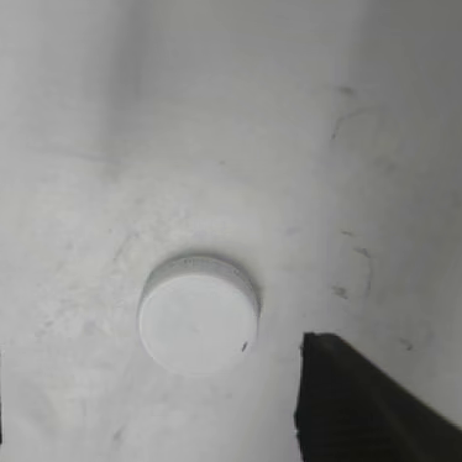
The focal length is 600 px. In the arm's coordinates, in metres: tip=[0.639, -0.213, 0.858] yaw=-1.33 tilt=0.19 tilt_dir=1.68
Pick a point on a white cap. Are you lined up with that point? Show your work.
White cap: pixel (198, 315)
Spot straight below the gripper: (190, 241)
Gap right in the image ≈ 0.005 m
Gap up in the image ≈ -0.023 m
Image right, in the arm's axes = (cos(yaw), sin(yaw)) = (cos(-1.33), sin(-1.33)) = (0.238, -0.971)
Image up, in the arm's axes = (-sin(yaw), cos(yaw)) = (0.971, 0.238)
Move = gap right × image right + gap up × image up = 0.005 × (0.238, -0.971) + (-0.023) × (0.971, 0.238) = (-0.021, -0.010) m
Goal = tip + move = (0.639, -0.213) + (-0.021, -0.010) = (0.618, -0.223) m
Length of the move = √((-0.021)² + (-0.010)²) = 0.023 m
Lined up (within 0.02 m)? 0.023 ≥ 0.02, so no
